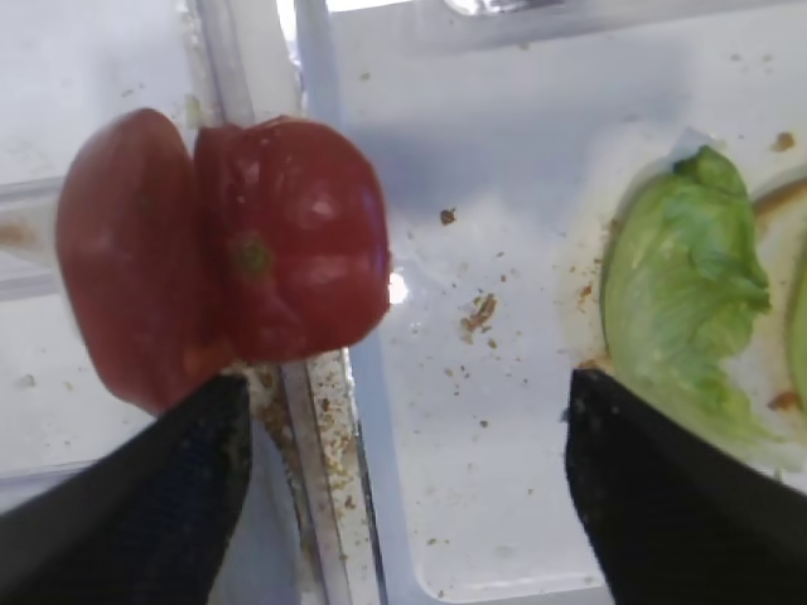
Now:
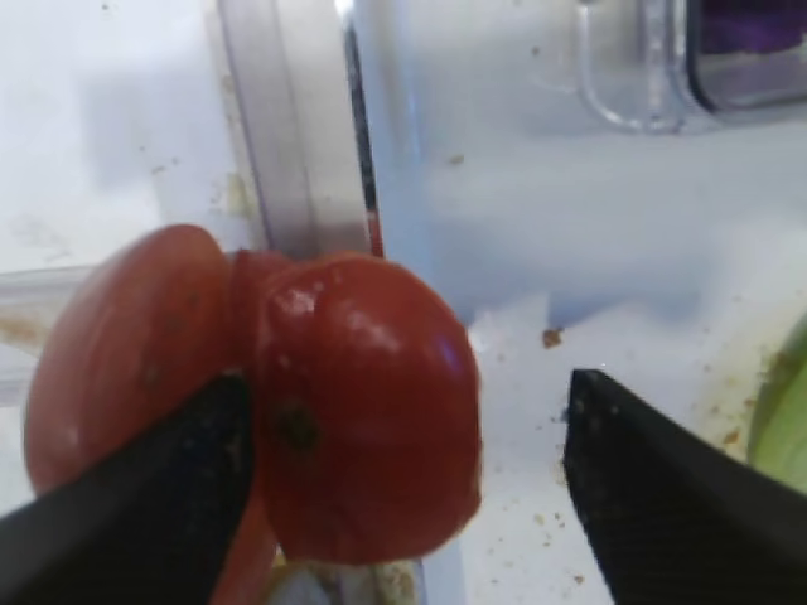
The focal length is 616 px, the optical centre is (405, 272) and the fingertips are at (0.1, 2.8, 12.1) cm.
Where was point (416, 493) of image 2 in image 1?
[342, 293]
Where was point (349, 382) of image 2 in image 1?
[291, 211]
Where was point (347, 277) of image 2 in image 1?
[285, 132]
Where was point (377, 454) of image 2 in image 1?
[313, 265]
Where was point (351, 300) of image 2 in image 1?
[289, 148]
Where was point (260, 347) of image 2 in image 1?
[223, 190]
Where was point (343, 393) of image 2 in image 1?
[286, 220]
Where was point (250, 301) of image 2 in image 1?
[213, 158]
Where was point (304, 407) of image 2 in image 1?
[256, 237]
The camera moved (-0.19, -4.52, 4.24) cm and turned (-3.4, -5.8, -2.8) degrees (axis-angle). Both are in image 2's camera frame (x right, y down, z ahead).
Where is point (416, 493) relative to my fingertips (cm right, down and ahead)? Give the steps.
Match in image 1: (342, 293)
Lens distortion: small
With the camera's turn undone = (342, 293) rotated by (3.4, 5.8, 2.8) degrees = (405, 255)
Shift in y = 255 - 493 = -238 px
Pixels from centre = 255 - 272 = -17 px
Depth = (focal length * move down - pixels from centre * move ahead) / shift = (616 * (-4.52) - (-17) * 4.24) / (-238) = (-2784.32 - (-72.08)) / (-238) = -2712.24 / (-238) = 11.4 cm
Right of the camera = (x - centre x) * depth / focal length = (416 - 405) * 11.4 / 616 = 0.2 cm
Down from the camera = (y - centre y) * depth / focal length = (493 - 272) * 11.4 / 616 = 4.1 cm
From the fingertips = (right, down, depth) - fingertips = (0.2, 4.1, 11.4) - (0.1, 2.8, 12.1) = (0.1, 1.3, -0.7) cm
Between the fingers? yes
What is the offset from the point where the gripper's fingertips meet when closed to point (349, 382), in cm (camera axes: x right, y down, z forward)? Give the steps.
Match in image 1: (291, 211)
Lens distortion: small
With the camera's turn undone = (291, 211) rotated by (3.4, 5.8, 2.8) degrees = (358, 171)
Shift in y = 171 - 382 = -211 px
Pixels from centre = 171 - 272 = -101 px
Depth = (focal length * move down - pixels from centre * move ahead) / shift = (616 * (-4.52) - (-101) * 4.24) / (-211) = (-2784.32 - (-428.24)) / (-211) = -2356.08 / (-211) = 11.2 cm
Right of the camera = (x - centre x) * depth / focal length = (349 - 405) * 11.2 / 616 = -1.0 cm
Down from the camera = (y - centre y) * depth / focal length = (382 - 272) * 11.2 / 616 = 2.0 cm
From the fingertips = (right, down, depth) - fingertips = (-1.0, 2.0, 11.2) - (0.1, 2.8, 12.1) = (-1.1, -0.8, -0.9) cm
Between the fingers? maybe
